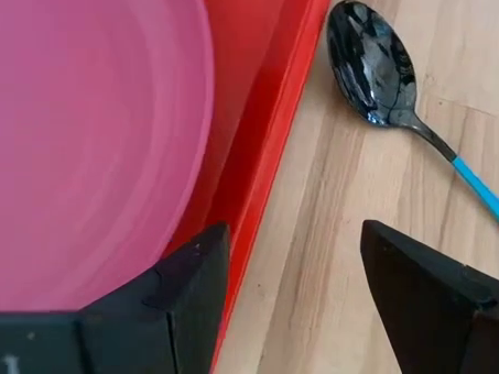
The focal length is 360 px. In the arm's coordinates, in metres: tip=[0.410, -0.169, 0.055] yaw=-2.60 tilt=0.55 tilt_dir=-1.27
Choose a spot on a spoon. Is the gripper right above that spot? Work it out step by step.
Spoon: pixel (372, 65)
Going straight down, the gripper lands at: (269, 243)
Offset right in the image ≈ 0.044 m
Offset up in the image ≈ 0.079 m
Image right, in the arm's axes = (cos(yaw), sin(yaw)) = (cos(-2.60), sin(-2.60)) = (-0.857, -0.516)
Image up, in the arm's axes = (-sin(yaw), cos(yaw)) = (0.516, -0.857)
Move = offset right × image right + offset up × image up = 0.044 × (-0.857, -0.516) + 0.079 × (0.516, -0.857) = (0.003, -0.090) m
Target = tip + move = (0.410, -0.169) + (0.003, -0.090) = (0.413, -0.259) m
Length of the move = √(0.003² + (-0.090)²) = 0.090 m
Lined up (within 0.02 m)? 0.090 ≥ 0.02, so no
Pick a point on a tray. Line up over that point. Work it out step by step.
Tray: pixel (267, 11)
Going straight down, the gripper lands at: (269, 243)
Offset right in the image ≈ -0.001 m
Offset up in the image ≈ 0.114 m
Image right, in the arm's axes = (cos(yaw), sin(yaw)) = (cos(-2.60), sin(-2.60)) = (-0.857, -0.516)
Image up, in the arm's axes = (-sin(yaw), cos(yaw)) = (0.516, -0.857)
Move = offset right × image right + offset up × image up = -0.001 × (-0.857, -0.516) + 0.114 × (0.516, -0.857) = (0.060, -0.097) m
Target = tip + move = (0.410, -0.169) + (0.060, -0.097) = (0.470, -0.266) m
Length of the move = √(0.060² + (-0.097)²) = 0.114 m
Lined up to begin with (within 0.02 m)? 0.114 ≥ 0.02, so no
